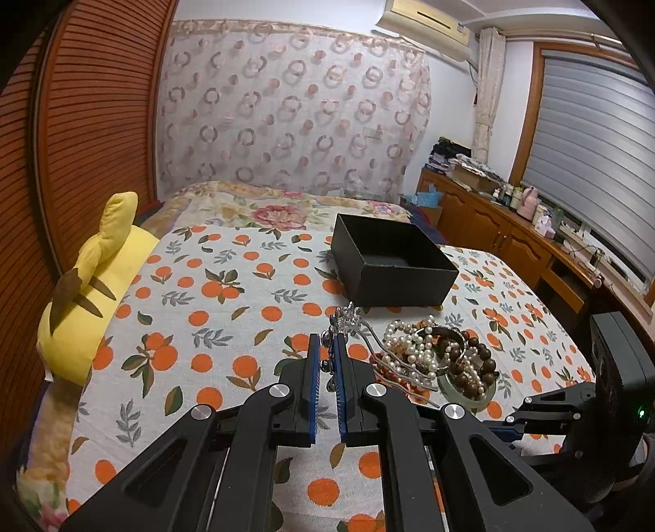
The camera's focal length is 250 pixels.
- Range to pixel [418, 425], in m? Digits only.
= 0.067
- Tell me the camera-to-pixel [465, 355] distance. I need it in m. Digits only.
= 0.231
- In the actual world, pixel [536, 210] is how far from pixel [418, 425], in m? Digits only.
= 1.929
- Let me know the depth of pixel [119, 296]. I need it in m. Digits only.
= 0.353
